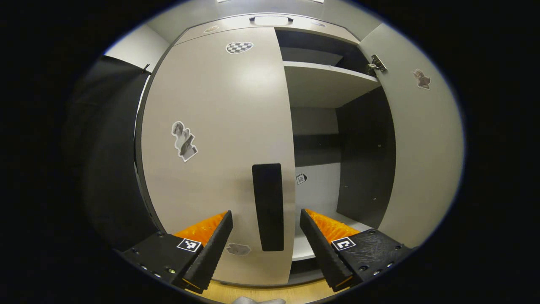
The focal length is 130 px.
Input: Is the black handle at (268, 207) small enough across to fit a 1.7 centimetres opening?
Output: no
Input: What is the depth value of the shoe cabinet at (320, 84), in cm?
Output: 25.7 centimetres
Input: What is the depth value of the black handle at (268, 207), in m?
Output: 0.149 metres
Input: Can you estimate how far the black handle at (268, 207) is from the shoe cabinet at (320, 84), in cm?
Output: 30.2 centimetres
